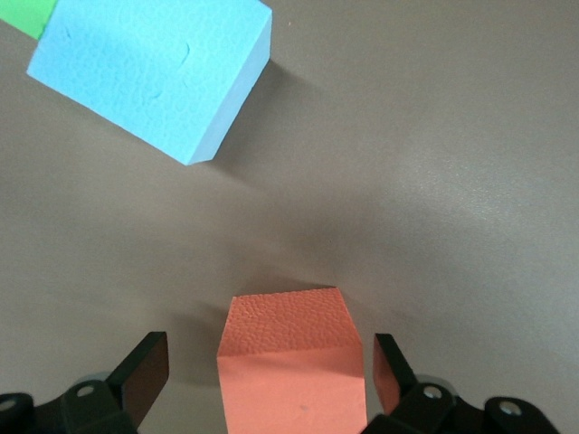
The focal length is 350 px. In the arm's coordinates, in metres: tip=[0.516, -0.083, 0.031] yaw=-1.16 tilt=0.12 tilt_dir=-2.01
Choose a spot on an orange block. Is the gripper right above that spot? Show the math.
Orange block: at (289, 362)
Going straight down, the gripper lands at: (270, 353)
Offset right in the picture ≈ 0.008 m
Offset up in the picture ≈ 0.008 m, ignoring height (the point only appears below the landing spot because of the viewpoint)
Picture right, in the arm's axes = (cos(yaw), sin(yaw)) = (cos(-1.16), sin(-1.16)) = (0.399, -0.917)
Picture up, in the arm's axes = (-sin(yaw), cos(yaw)) = (0.917, 0.399)
Move = offset right · picture right + offset up · picture up = 0.008 · (0.399, -0.917) + 0.008 · (0.917, 0.399) = (0.011, -0.004) m
Goal = tip + move = (0.516, -0.083) + (0.011, -0.004) = (0.527, -0.087) m
Length of the move = √(0.011² + (-0.004)²) = 0.012 m
Lined up (within 0.02 m)? 0.012 < 0.02, so yes
